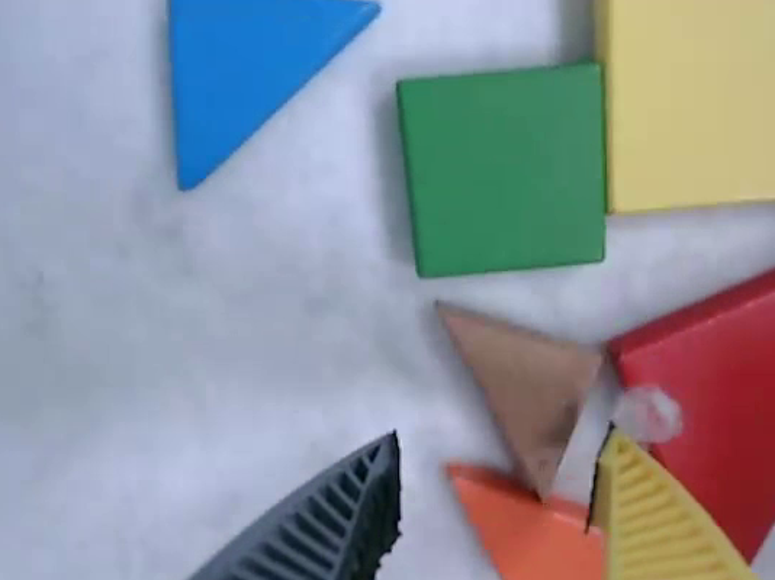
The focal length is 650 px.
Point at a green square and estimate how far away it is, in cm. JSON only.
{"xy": [504, 145], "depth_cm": 11.7}
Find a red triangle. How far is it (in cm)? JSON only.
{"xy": [762, 363], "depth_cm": 13.3}
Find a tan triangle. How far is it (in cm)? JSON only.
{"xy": [533, 376], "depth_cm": 13.0}
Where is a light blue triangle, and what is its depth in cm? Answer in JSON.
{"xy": [245, 50], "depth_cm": 11.1}
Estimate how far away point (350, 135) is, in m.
0.124
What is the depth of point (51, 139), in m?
0.123
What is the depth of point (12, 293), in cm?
13.1
